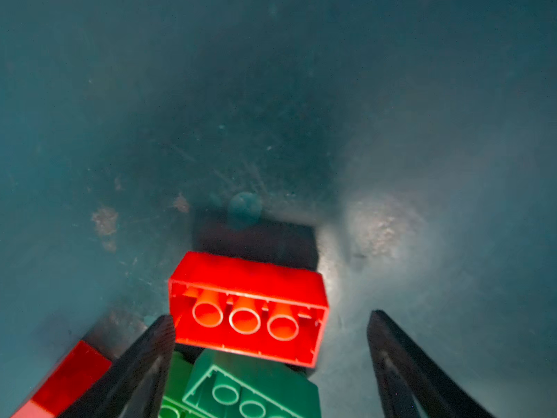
Query: The tabletop seen at (71, 126) is how far from the camera? Answer in a sentence.
Result: The z-distance from the camera to the tabletop seen at (71, 126) is 9.0 cm.
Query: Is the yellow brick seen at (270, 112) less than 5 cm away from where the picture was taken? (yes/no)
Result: This photo doesn't show any yellow brick.
Query: In this picture, how far from the camera is the red brick seen at (249, 289)? Answer in a sentence.
Result: The camera's distance to the red brick seen at (249, 289) comes out to 9.3 cm.
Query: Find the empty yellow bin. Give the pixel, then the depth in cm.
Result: This photo doesn't show any empty yellow bin.
